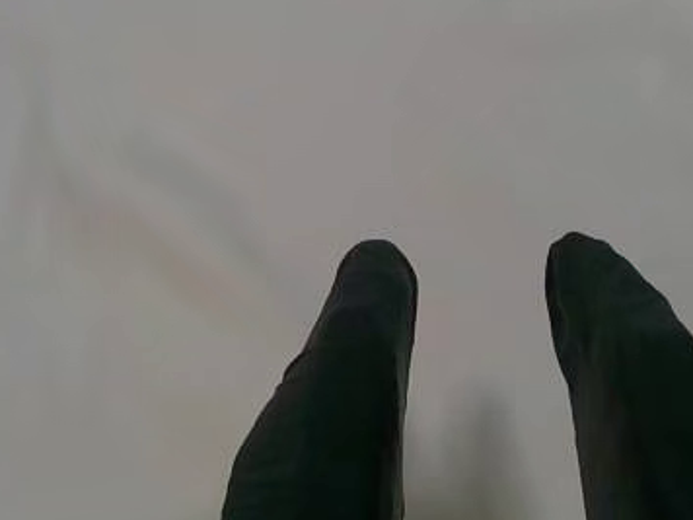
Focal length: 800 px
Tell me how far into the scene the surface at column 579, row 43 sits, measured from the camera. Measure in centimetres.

28.3cm

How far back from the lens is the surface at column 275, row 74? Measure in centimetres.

31.3cm

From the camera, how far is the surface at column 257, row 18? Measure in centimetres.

32.6cm

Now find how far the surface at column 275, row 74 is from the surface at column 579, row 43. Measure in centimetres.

11.7cm

